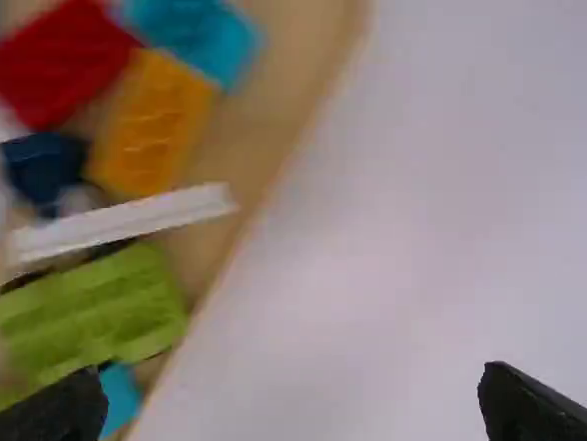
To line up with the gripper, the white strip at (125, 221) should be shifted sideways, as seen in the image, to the right.
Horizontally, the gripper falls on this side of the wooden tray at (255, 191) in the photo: right
